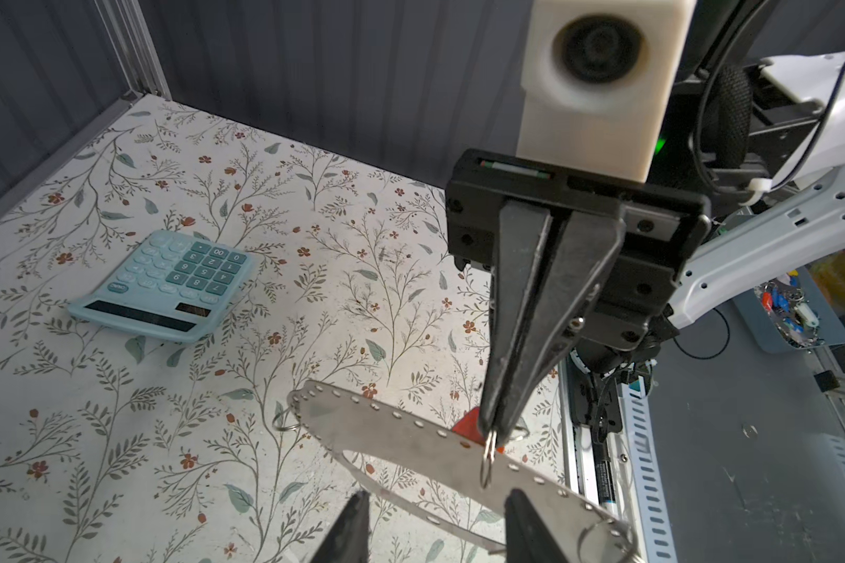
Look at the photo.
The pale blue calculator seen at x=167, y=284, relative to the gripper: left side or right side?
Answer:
Left.
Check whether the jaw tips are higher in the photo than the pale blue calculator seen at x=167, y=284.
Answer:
No.
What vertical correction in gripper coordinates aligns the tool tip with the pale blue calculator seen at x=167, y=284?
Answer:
Down by 0.065 m.
